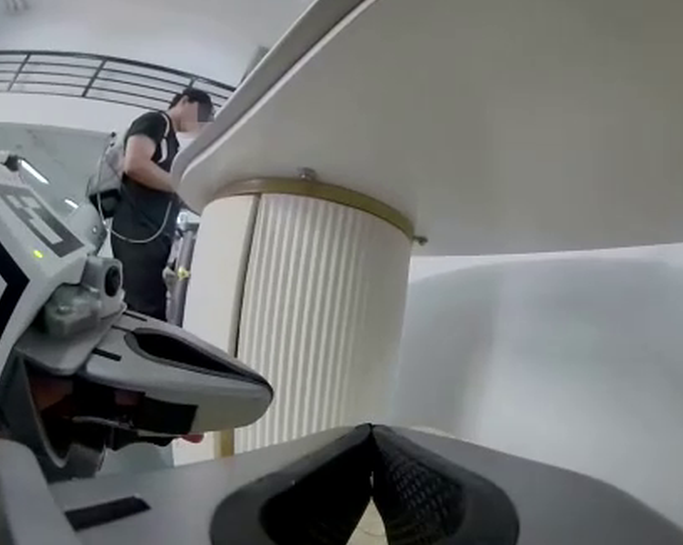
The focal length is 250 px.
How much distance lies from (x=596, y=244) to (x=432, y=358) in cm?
48.9

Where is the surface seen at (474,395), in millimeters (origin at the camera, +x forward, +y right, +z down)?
(509, 319, 295)

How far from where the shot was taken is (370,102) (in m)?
0.195

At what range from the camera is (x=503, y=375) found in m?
0.463

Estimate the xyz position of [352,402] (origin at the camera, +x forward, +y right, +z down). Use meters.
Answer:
(0.328, 0.012, 0.183)

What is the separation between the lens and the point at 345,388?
1.062 ft

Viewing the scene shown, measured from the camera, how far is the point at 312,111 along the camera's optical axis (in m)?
0.215

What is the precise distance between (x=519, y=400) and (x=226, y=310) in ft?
1.897

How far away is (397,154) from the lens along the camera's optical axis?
25.7 centimetres

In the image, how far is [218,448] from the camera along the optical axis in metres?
0.275

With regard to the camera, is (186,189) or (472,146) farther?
(186,189)

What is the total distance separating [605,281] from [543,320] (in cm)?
14.7

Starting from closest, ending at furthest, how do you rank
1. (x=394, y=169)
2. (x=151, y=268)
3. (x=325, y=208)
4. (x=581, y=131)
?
(x=581, y=131), (x=394, y=169), (x=325, y=208), (x=151, y=268)

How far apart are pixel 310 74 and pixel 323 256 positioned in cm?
20.3

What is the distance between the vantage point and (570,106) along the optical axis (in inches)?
5.07

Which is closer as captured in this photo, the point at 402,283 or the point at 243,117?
the point at 243,117

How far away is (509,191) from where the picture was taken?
0.262 metres

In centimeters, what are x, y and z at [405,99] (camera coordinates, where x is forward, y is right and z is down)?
(18.3, 4.8, -14.2)

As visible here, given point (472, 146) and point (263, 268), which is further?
point (263, 268)

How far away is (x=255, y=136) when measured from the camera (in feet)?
0.837

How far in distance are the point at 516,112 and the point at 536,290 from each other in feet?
1.408

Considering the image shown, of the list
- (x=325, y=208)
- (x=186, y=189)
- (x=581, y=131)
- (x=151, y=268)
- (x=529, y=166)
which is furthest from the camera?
(x=151, y=268)

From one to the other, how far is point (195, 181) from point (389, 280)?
336 millimetres
